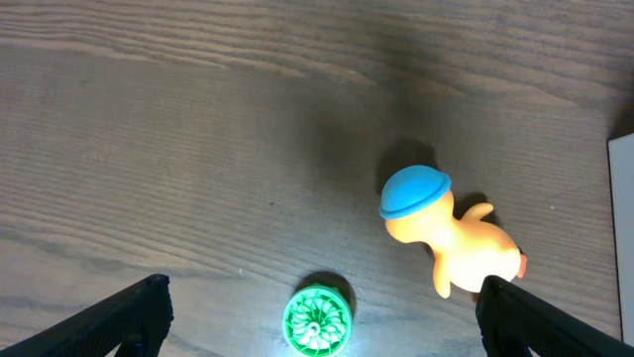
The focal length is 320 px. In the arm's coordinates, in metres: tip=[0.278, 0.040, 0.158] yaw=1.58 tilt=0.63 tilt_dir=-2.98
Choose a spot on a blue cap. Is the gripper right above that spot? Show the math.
Blue cap: at (417, 186)
Where the gripper would land: (341, 256)
Gap right in the image ≈ 0.053 m
Gap up in the image ≈ 0.049 m
Image right, in the arm's axes = (cos(yaw), sin(yaw)) = (cos(1.58), sin(1.58)) = (-0.009, 1.000)
Image up, in the arm's axes = (-sin(yaw), cos(yaw)) = (-1.000, -0.009)
Move = gap right × image right + gap up × image up = 0.053 × (-0.009, 1.000) + 0.049 × (-1.000, -0.009) = (-0.049, 0.053) m
Goal = tip + move = (0.278, 0.040) + (-0.049, 0.053) = (0.229, 0.093) m
Length of the move = √((-0.049)² + 0.053²) = 0.072 m
Lined up (within 0.02 m)? 0.072 ≥ 0.02, so no
